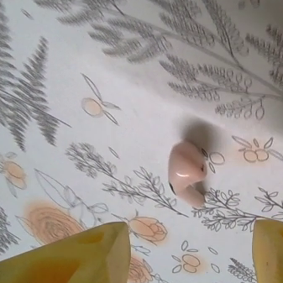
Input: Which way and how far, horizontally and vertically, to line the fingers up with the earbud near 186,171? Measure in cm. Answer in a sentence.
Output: The gripper is lined up with the earbud near 186,171 once it moves 0.1 cm to the left and 0.6 cm up.
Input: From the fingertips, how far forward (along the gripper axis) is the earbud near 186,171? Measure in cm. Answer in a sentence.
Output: Measured along the approach axis, the fingertips are short of the earbud near 186,171 by 2.3 cm.
